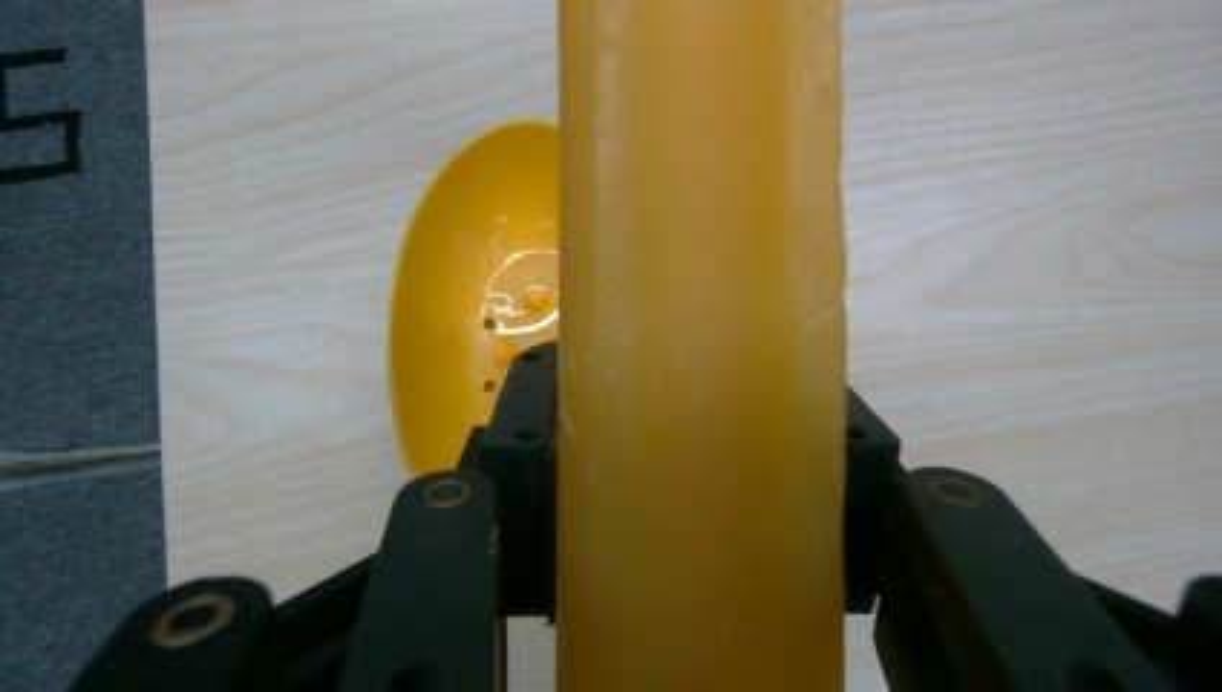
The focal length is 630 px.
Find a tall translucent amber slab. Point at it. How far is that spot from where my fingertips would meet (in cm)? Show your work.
Where the fingertips would meet: at (664, 388), depth: about 11.4 cm
Tall translucent amber slab: at (701, 237), depth: about 6.5 cm
Ahead = object depth - fingertip depth = 6.5 - 11.4 = -4.9 cm
Right of the fingertips: about 0.0 cm
Down from the fingertips: about -1.9 cm
Straight-line distance = sqrt(ahead^2 + right^2 + down^2) = sqrt((-4.9)^2 + 0.0^2 + (-1.9)^2) = 5.3 cm
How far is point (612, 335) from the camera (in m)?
0.067
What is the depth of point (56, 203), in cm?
94.0
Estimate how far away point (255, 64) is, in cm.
24.9
